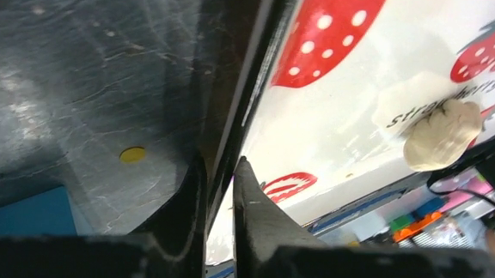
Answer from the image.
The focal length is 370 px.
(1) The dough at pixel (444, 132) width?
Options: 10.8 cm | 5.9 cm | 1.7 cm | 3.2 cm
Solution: 3.2 cm
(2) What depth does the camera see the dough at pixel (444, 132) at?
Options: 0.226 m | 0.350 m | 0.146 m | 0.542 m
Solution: 0.226 m
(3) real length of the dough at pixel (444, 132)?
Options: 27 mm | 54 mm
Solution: 54 mm
